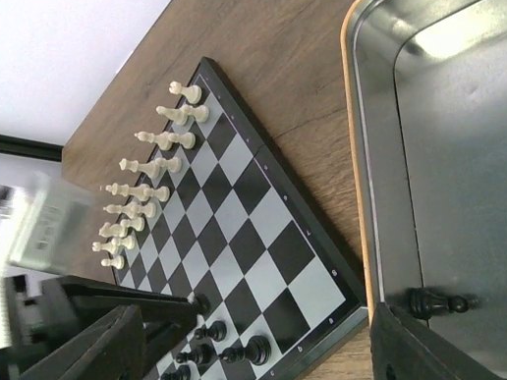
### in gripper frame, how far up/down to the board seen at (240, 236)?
down by 8.6 cm

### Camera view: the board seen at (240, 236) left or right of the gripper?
left

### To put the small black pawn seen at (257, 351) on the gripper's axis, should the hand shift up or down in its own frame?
down

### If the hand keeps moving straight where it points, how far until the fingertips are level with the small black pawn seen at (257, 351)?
11.6 cm

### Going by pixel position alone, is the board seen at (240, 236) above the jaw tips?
yes

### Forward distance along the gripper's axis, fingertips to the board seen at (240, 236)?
18.3 cm

